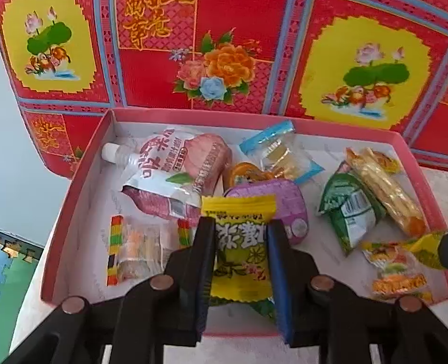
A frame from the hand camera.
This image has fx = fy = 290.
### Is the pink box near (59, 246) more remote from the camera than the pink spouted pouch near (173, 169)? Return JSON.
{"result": false}

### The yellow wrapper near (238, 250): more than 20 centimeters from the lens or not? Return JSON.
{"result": false}

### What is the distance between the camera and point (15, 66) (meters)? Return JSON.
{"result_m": 0.230}

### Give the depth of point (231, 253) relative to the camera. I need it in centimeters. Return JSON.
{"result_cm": 11.8}

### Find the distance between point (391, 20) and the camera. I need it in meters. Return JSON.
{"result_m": 0.168}

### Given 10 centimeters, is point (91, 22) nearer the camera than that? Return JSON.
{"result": false}

